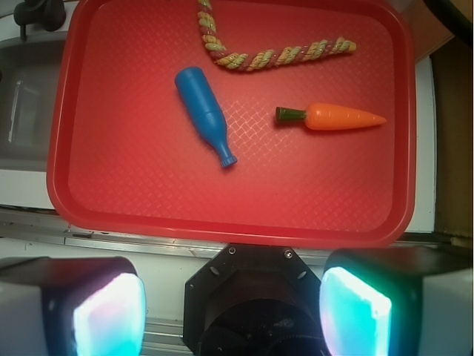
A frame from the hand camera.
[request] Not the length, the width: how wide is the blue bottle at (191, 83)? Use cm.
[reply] I'd estimate 3.2 cm.
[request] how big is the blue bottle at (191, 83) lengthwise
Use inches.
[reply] Around 4.3 in, longest side.
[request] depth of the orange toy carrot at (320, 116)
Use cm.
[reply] Roughly 25.9 cm from the viewpoint.
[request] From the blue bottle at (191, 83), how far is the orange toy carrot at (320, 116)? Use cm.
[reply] It's about 14.0 cm.
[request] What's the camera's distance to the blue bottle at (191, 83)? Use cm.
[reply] I'd estimate 24.8 cm.
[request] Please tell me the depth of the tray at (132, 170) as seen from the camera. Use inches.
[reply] It's about 11.0 in away.
